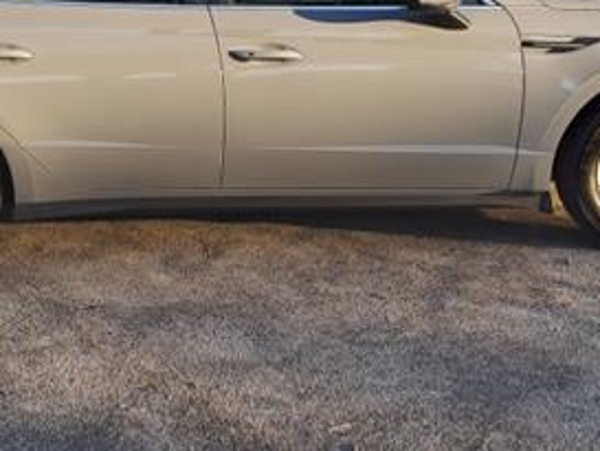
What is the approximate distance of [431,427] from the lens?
3.54 m

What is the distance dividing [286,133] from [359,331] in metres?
0.93

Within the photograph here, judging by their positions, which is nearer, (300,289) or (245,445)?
(245,445)

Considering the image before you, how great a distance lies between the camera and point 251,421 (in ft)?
11.7

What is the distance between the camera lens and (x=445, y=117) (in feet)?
15.5

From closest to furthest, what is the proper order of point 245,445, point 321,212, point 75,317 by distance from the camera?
point 245,445
point 75,317
point 321,212

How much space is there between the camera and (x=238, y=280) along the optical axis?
4.74m

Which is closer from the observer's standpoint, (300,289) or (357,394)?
(357,394)

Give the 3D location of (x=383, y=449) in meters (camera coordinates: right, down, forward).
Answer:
(0.24, 0.65, 3.41)

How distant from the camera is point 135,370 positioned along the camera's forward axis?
3.93 metres

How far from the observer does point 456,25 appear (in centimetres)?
467

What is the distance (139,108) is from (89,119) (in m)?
0.22

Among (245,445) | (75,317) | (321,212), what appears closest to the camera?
(245,445)

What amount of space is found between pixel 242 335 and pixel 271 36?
4.09 ft

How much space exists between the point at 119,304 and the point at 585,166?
2029mm

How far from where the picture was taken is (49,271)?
4.88 meters

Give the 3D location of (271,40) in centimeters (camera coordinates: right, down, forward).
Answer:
(-12, -76, 460)

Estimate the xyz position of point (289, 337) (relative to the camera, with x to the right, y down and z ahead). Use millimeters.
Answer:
(-43, 407, 4181)

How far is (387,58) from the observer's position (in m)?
4.66

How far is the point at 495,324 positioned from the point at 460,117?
92 cm

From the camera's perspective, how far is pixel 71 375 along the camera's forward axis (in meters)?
3.90

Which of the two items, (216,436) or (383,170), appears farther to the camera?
(383,170)

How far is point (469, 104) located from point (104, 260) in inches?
67.9
